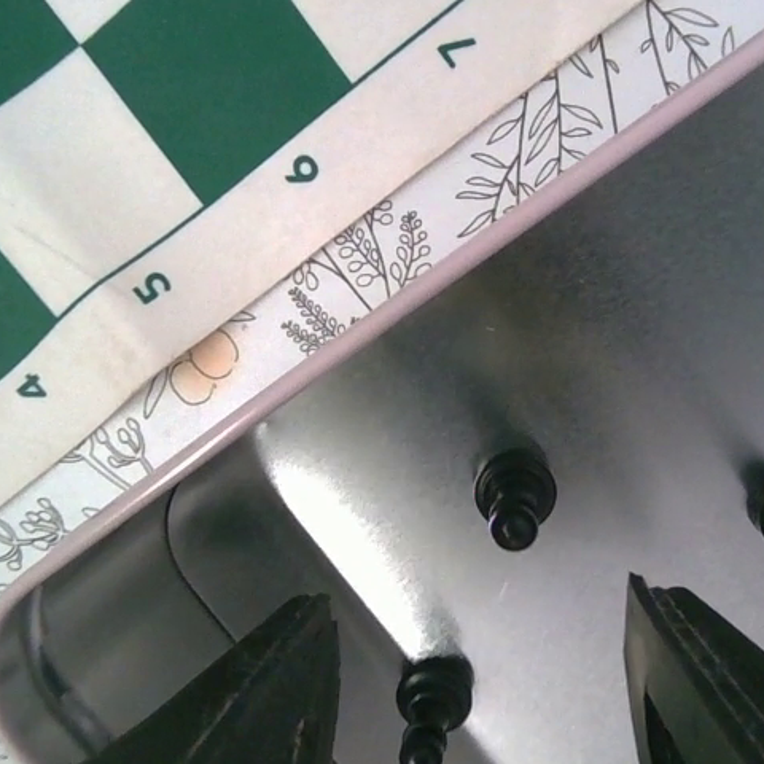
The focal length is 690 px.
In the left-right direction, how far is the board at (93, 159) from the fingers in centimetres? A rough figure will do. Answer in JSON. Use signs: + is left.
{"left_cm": 8}
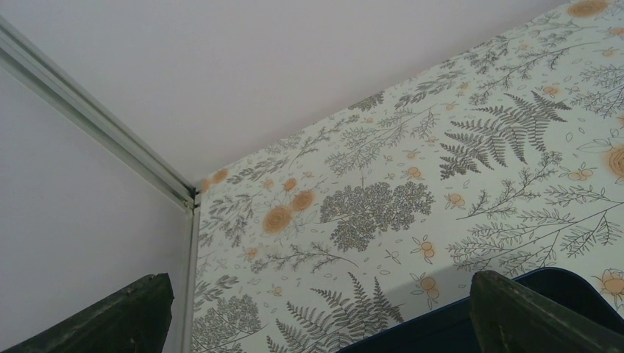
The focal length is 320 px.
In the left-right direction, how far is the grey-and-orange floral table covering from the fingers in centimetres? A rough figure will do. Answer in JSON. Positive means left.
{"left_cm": -14}
